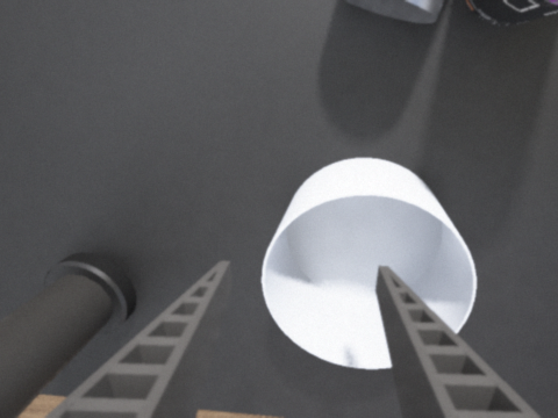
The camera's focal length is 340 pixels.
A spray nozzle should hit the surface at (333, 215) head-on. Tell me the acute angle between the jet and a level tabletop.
90°
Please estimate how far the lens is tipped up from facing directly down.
26°
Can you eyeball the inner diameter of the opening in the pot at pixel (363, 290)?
13.1 cm
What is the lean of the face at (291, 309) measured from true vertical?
0°
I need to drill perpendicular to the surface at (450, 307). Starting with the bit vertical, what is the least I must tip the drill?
90°
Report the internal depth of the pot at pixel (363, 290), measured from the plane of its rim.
7.7 cm
